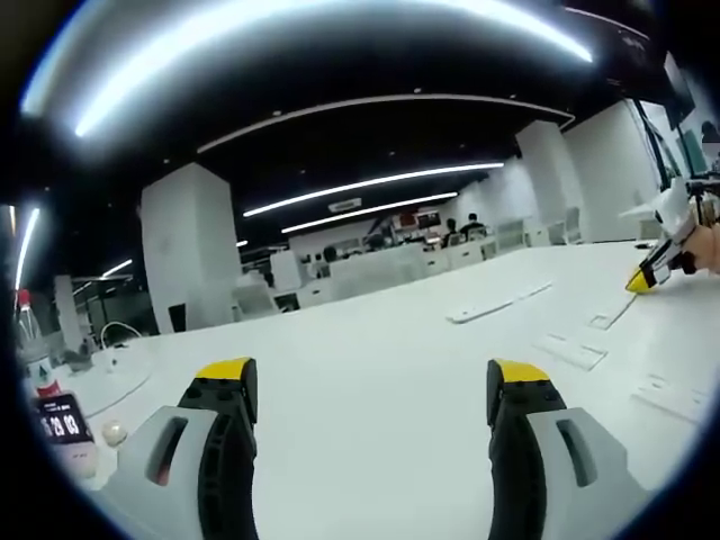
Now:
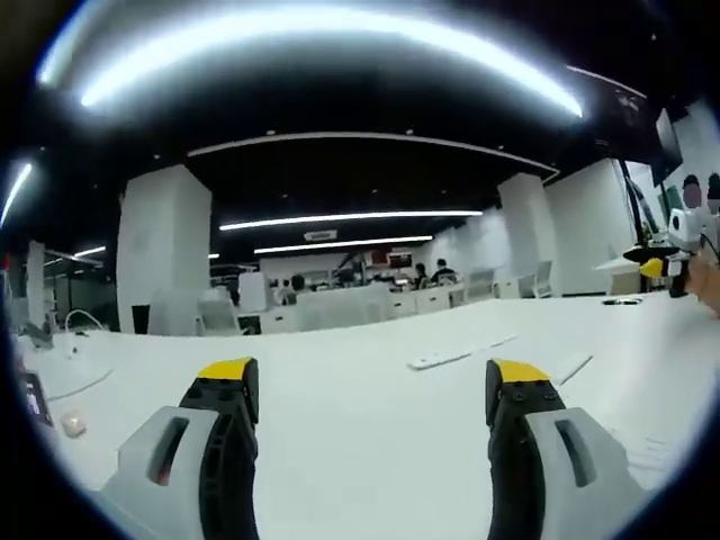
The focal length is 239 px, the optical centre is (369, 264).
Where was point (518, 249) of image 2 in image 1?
[544, 197]
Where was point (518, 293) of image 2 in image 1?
[549, 241]
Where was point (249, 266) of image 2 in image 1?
[279, 246]
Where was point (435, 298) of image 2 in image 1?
[468, 253]
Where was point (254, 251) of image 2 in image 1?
[282, 231]
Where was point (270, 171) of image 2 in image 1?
[284, 151]
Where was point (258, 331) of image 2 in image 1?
[296, 307]
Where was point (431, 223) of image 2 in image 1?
[453, 179]
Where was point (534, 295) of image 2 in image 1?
[565, 242]
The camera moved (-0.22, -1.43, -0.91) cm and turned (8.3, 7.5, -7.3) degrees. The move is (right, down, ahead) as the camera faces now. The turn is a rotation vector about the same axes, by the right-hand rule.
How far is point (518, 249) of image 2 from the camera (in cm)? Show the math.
Same point in image 1: (544, 197)
Lens distortion: too large to triangulate
Depth by eye ≈ 396.0 cm
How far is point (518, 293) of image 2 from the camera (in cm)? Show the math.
Same point in image 1: (549, 241)
Lens distortion: too large to triangulate
Depth by eye ≈ 299.8 cm
